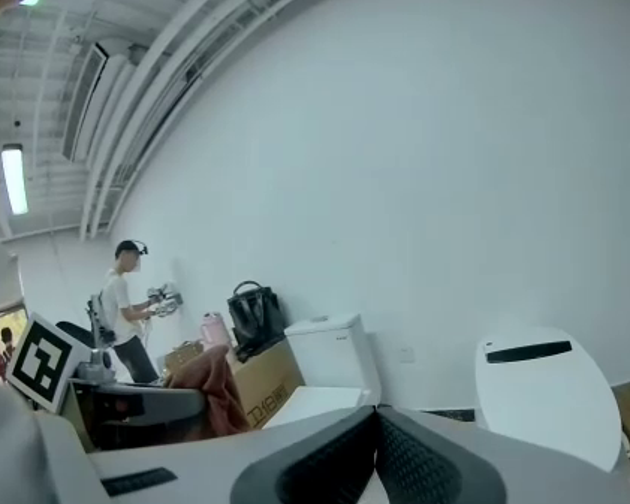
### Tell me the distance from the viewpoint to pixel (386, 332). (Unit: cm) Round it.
96 cm

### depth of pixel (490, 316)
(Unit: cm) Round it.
71 cm

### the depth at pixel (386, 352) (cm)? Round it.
97 cm

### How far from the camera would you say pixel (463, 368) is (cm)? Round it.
77 cm

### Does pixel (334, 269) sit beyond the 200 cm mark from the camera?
no

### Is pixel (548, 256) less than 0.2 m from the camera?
no

